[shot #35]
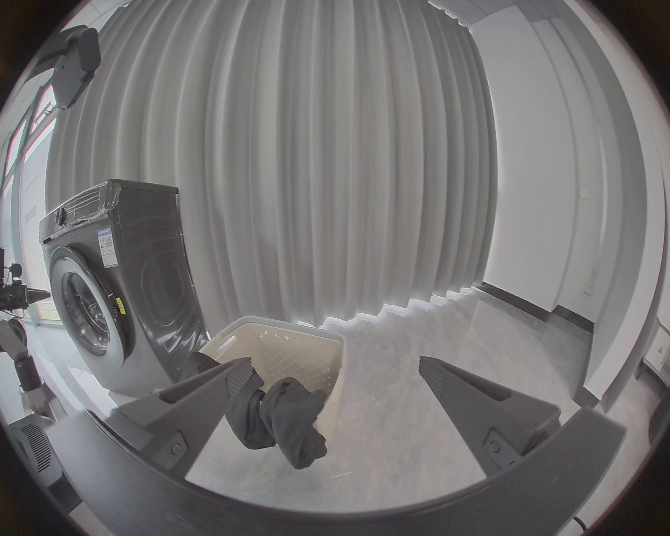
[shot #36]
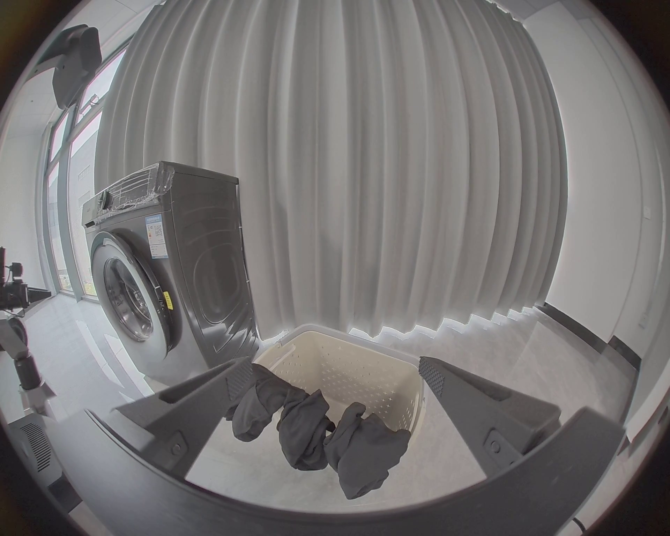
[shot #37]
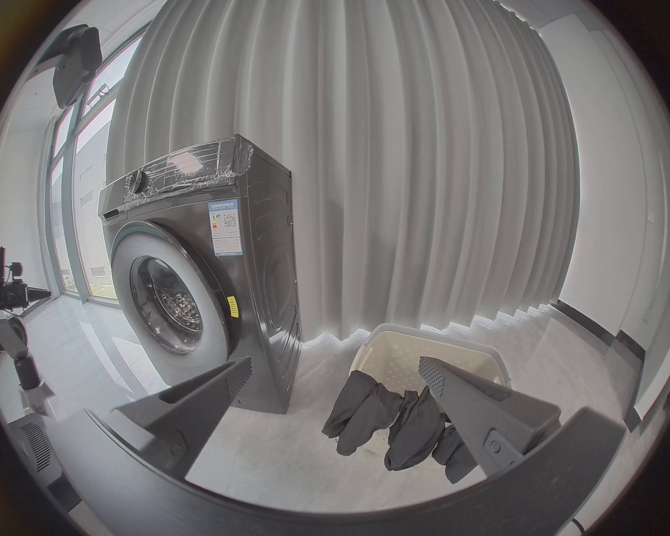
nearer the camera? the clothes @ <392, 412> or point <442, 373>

Looking at the clothes @ <392, 412> and point <442, 373>, what sits nearer the lens is point <442, 373>.

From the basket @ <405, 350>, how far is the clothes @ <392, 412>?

Straight-line distance, the basket @ <405, 350> to the clothes @ <392, 412>: 279 millimetres.

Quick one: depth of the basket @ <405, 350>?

The basket @ <405, 350> lies at roughly 522 millimetres from the camera.

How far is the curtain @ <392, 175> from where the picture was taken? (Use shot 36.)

The camera depth at the curtain @ <392, 175> is 702 millimetres.

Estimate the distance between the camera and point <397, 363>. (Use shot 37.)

Measured from the camera, point <397, 363> is 549 millimetres away.

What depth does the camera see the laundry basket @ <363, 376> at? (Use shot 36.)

The laundry basket @ <363, 376> appears at a camera distance of 505 millimetres.

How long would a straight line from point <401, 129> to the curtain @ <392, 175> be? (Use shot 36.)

Going straight from point <401, 129> to the curtain @ <392, 175> covers 231 millimetres.

